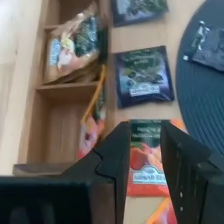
the orange-red sachet @ column 145, row 165 fingertip range (cm) ... 12
the beige sachet @ column 72, row 42 fingertip range (cm) ... 15
the narrow wooden tray @ column 60, row 107 fingertip range (cm) ... 16
